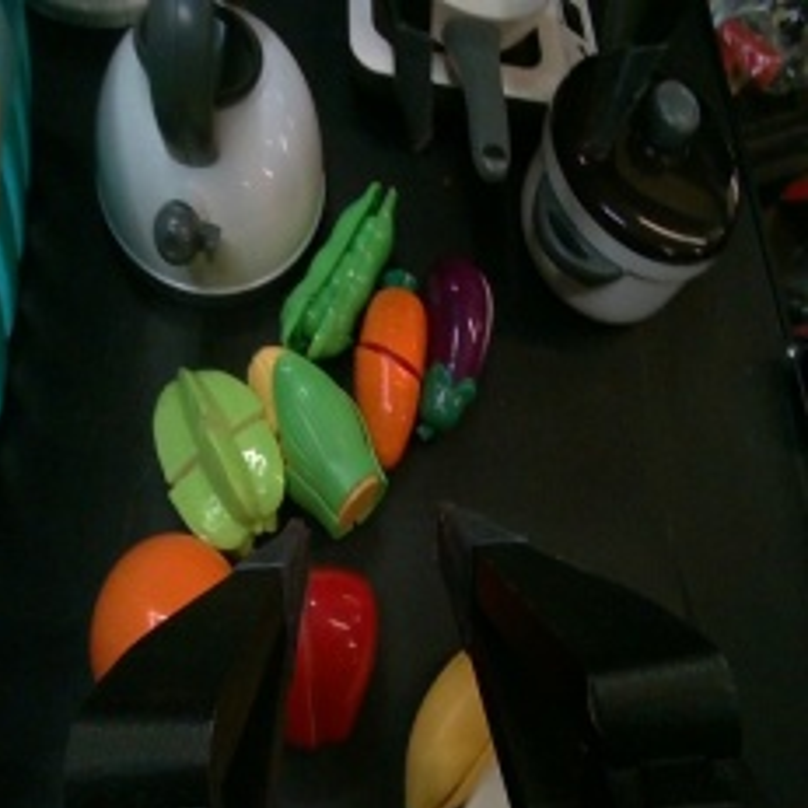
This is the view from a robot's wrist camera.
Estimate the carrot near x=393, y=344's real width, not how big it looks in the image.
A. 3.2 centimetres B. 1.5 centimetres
A.
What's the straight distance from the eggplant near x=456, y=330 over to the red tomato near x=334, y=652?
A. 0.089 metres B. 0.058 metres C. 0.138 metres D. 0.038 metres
C.
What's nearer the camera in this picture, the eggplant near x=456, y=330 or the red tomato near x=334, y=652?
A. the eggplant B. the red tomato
B.
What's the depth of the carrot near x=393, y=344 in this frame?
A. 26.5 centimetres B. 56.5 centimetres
A.
